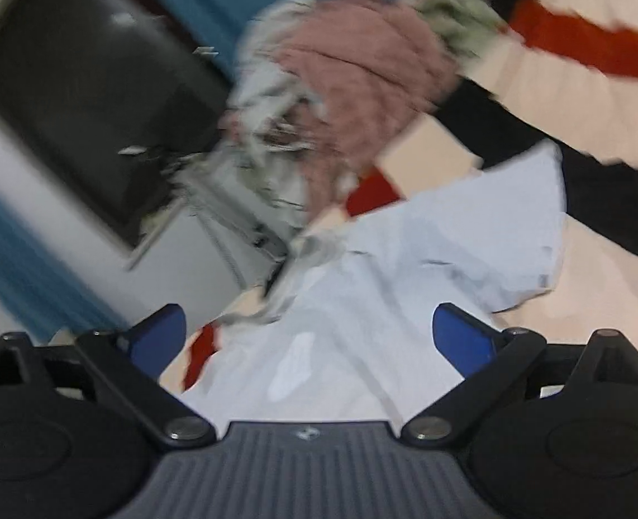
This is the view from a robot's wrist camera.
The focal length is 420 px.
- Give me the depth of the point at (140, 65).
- 64.4 inches
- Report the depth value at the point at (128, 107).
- 67.0 inches
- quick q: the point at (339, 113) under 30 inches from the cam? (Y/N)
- N
